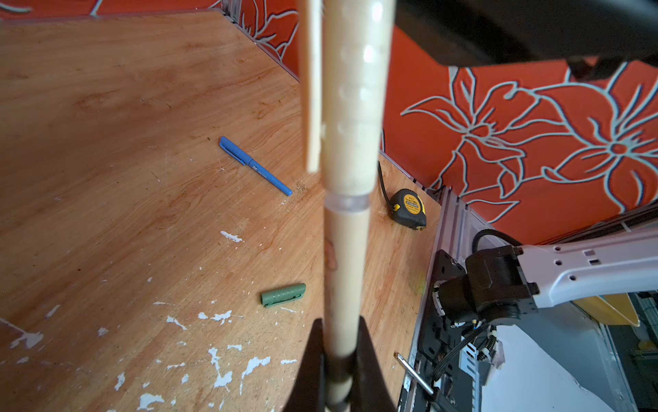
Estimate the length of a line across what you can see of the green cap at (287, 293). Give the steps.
Real size ≈ 5.5 cm
Opposite edges: (261, 300), (305, 290)
Size in pixels = √((305 − 261)² + (300 − 290)²) = 45 px
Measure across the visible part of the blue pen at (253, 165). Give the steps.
Real size ≈ 13.7 cm
Opposite edges: (220, 140), (291, 195)
Size in pixels = √((291 − 220)² + (195 − 140)²) = 90 px
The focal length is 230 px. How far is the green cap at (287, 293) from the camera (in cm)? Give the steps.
Distance = focal length × real size / size in pixels = 230 × 5.5 / 45 = 28.1 cm
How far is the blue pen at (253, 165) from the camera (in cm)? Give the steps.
Distance = focal length × real size / size in pixels = 230 × 13.7 / 90 = 35.0 cm
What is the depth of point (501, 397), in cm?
36.4
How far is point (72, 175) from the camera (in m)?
0.262
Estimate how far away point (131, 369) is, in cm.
20.8
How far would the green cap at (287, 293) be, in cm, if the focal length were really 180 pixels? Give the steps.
Distance = focal length × real size / size in pixels = 180 × 5.5 / 45 = 22.0 cm
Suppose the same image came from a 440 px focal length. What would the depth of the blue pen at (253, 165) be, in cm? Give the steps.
Distance = focal length × real size / size in pixels = 440 × 13.7 / 90 = 67.0 cm
